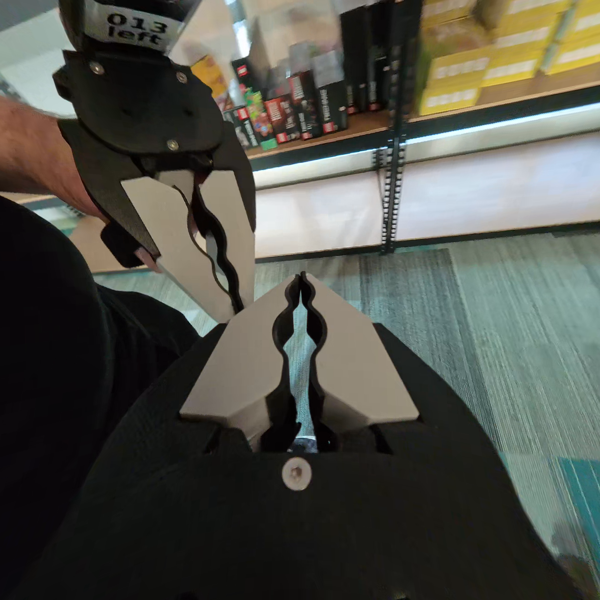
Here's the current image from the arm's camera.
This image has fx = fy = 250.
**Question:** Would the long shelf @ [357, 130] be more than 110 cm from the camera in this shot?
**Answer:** No

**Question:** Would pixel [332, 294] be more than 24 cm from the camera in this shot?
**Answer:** No

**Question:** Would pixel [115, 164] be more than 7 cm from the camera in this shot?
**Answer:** Yes

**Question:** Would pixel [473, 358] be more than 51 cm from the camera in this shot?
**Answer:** Yes

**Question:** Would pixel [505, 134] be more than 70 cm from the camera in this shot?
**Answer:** Yes

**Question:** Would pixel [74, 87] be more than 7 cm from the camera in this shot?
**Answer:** Yes

